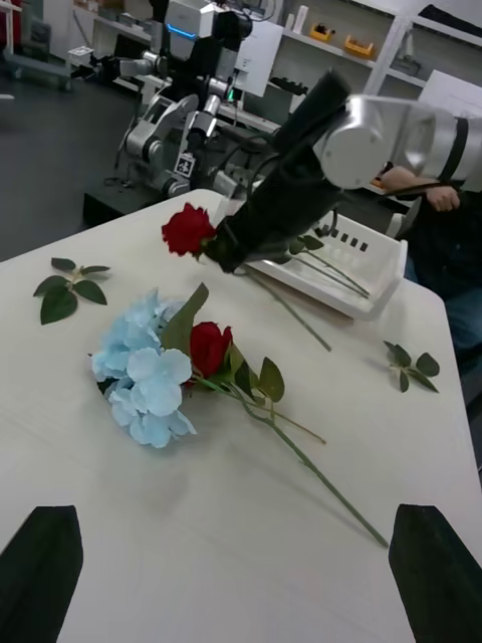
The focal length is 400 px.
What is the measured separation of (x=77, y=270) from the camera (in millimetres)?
608

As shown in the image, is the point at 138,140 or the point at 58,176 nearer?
the point at 138,140

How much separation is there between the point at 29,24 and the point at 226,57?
5.68m

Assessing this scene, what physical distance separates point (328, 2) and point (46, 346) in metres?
5.84

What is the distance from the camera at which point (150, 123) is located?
2.01 metres

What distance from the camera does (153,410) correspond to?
366 mm

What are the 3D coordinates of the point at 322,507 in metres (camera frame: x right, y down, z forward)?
(0.087, 0.194, 0.407)

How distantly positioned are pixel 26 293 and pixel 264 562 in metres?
0.44

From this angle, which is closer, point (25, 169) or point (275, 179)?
point (275, 179)

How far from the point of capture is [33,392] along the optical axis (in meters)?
0.41

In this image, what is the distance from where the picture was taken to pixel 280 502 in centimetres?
39.8

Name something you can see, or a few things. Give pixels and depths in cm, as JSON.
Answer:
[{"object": "rose", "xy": [189, 228], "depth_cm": 53.7}]

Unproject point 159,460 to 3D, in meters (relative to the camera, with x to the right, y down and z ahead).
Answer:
(-0.080, 0.139, 0.394)

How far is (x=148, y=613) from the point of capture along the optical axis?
0.29 meters

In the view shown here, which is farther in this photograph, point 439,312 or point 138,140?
point 138,140

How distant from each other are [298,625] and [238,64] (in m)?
3.06

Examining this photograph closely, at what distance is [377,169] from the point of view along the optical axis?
398 mm

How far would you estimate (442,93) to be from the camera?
2536mm
